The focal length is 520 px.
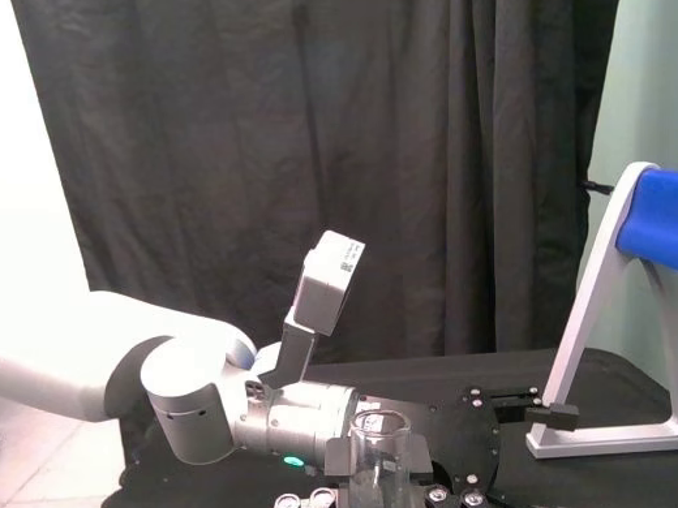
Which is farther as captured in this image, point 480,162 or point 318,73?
point 318,73

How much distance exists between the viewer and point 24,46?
47.55 inches

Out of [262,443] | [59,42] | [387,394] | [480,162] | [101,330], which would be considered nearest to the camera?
[262,443]

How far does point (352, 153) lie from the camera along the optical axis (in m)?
1.147

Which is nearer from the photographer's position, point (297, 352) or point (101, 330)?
point (297, 352)

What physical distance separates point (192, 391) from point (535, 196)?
0.651 m

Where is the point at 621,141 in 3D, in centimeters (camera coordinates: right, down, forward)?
(62.7, -25.0, 113.4)

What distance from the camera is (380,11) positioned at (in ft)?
3.507

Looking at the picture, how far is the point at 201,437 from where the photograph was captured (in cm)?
35.5

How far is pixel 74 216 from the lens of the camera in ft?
4.082

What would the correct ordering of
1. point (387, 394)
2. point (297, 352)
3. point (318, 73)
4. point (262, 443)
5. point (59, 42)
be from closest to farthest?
point (297, 352), point (262, 443), point (387, 394), point (318, 73), point (59, 42)

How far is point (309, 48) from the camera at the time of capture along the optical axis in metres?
1.107

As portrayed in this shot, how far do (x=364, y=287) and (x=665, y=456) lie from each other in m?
0.779

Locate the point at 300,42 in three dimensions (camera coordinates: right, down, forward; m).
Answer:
(-0.082, -0.450, 1.106)

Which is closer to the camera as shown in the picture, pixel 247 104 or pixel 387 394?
pixel 387 394

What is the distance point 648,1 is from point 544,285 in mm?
636

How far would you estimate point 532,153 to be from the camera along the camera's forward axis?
80.0 centimetres

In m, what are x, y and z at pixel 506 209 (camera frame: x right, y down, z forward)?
(0.269, -0.072, 0.824)

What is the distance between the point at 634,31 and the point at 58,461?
2.126m

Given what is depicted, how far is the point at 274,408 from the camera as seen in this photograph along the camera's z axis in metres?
0.340

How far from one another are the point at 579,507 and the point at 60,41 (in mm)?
1356

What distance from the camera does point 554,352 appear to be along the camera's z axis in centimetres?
68.6

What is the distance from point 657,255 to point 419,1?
830mm
